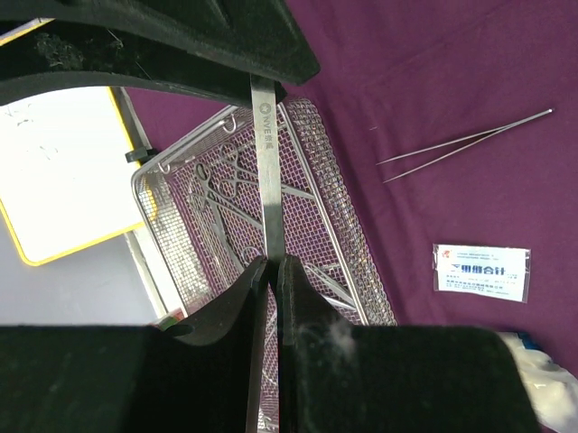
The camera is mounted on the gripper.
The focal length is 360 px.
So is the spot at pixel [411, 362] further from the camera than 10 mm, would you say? yes
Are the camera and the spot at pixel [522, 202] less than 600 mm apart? yes
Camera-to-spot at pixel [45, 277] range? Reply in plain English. Looks like 509 mm.
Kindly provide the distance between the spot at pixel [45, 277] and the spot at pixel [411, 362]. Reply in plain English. My estimate is 607 mm.
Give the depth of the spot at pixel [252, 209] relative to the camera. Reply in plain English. Looks like 415 mm.
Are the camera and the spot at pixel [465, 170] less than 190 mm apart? no
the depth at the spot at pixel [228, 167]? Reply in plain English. Roughly 417 mm from the viewpoint.
